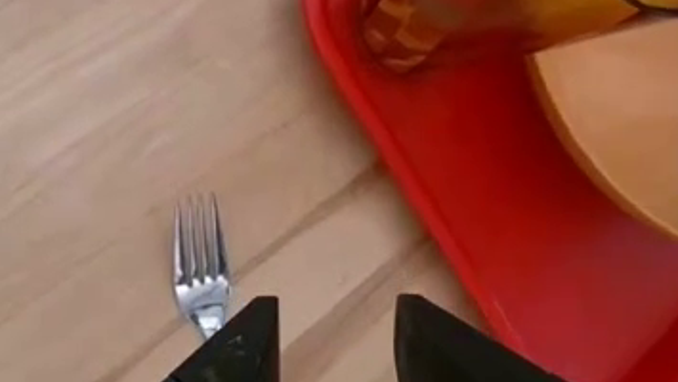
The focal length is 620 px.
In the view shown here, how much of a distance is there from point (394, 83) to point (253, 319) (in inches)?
10.61

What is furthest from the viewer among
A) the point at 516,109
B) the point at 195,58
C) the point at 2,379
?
the point at 516,109

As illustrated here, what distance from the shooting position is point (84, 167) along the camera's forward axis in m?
0.274

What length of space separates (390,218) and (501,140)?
3.40 inches

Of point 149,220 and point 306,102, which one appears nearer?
point 149,220

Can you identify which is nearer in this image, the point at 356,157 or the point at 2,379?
the point at 2,379

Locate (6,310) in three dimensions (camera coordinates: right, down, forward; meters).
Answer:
(-0.147, 0.052, 0.256)

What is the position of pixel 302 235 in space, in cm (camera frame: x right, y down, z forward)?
(-2.0, 2.3, 31.9)

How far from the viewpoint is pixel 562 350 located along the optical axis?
389 mm

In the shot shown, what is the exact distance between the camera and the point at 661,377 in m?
0.404

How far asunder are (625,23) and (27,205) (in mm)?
246

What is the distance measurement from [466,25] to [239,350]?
21.4 centimetres

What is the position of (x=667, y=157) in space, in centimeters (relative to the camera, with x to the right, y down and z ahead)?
(20.8, -2.1, 41.8)

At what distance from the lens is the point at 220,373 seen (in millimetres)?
71

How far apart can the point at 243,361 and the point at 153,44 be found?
0.246 meters

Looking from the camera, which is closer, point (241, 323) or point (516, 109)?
point (241, 323)

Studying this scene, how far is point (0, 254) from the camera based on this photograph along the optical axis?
257mm

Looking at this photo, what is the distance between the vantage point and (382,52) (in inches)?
12.89

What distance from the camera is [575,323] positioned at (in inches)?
15.51

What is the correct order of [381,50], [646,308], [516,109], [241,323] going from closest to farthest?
[241,323] → [381,50] → [516,109] → [646,308]

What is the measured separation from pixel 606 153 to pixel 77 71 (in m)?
0.311

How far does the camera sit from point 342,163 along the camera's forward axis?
1.085ft

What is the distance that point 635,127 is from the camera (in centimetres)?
41.4
